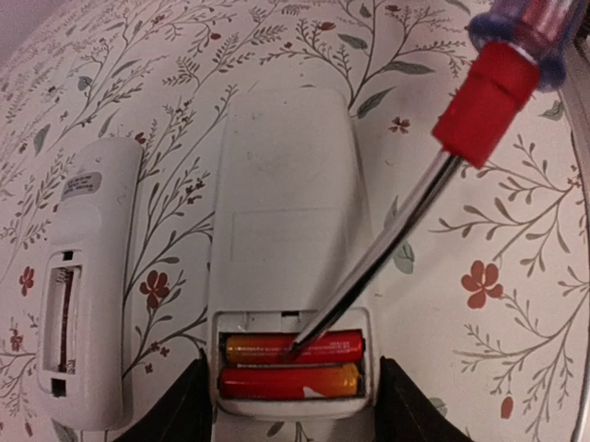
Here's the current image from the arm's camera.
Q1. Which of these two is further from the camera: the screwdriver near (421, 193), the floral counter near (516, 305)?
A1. The floral counter

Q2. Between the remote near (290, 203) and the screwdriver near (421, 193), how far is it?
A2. 5.3 centimeters

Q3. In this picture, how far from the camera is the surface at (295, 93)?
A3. 13.3 centimeters

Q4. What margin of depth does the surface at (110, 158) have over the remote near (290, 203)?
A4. 2.7 centimeters

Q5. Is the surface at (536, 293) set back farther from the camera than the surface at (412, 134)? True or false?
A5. False

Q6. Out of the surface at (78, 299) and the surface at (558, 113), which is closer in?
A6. The surface at (78, 299)

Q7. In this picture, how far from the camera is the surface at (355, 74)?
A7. 15.9 centimeters

